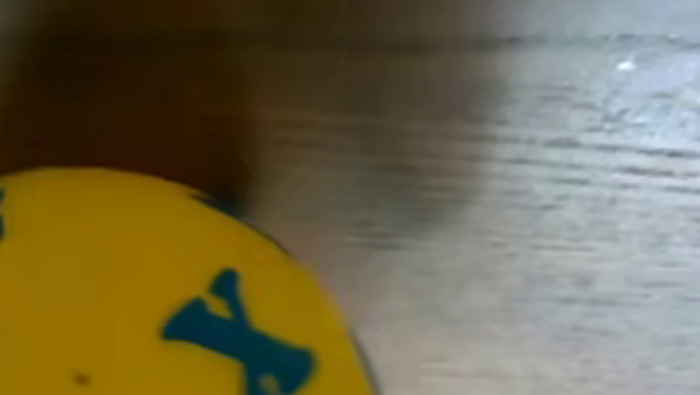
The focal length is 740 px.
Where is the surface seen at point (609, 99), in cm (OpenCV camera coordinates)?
(2.8, -1.1, 9.1)

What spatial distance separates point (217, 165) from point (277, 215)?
0.47 inches

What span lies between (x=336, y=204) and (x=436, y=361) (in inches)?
1.69

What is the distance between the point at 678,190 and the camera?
0.102 metres

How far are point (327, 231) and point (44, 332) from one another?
0.163 feet

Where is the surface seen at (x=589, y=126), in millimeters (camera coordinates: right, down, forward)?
(27, -8, 93)

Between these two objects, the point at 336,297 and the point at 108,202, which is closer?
the point at 108,202

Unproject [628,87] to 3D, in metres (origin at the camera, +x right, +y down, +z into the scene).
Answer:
(0.030, -0.012, 0.089)

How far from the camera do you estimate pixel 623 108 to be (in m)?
0.092

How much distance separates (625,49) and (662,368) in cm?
6.9

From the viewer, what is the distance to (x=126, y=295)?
0.062 metres

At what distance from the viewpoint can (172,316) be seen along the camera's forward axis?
63mm

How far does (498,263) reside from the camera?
0.110 metres

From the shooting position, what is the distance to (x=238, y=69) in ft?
0.269

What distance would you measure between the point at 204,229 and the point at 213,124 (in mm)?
20

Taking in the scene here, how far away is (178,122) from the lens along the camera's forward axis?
87 mm

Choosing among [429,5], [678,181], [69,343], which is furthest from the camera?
[678,181]

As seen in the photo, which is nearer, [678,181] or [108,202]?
[108,202]

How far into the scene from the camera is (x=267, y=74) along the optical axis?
0.083 m

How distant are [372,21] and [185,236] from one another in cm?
3.0

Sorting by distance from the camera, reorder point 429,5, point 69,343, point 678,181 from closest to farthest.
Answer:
point 69,343
point 429,5
point 678,181

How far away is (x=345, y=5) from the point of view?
0.255ft

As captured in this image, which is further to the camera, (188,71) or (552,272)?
(552,272)
